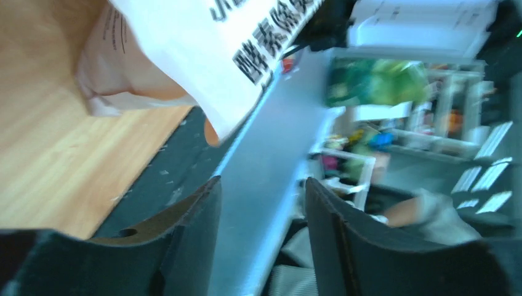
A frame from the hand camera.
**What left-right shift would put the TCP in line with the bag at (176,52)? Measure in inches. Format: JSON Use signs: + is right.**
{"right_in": -1.5}

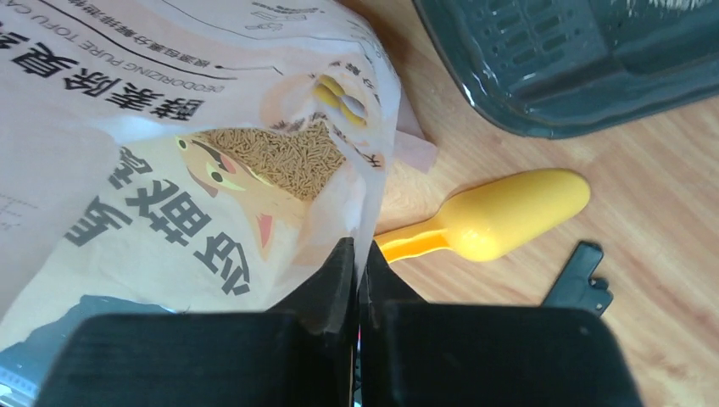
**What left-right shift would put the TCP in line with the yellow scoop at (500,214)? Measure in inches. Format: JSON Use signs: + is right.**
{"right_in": 4.6}

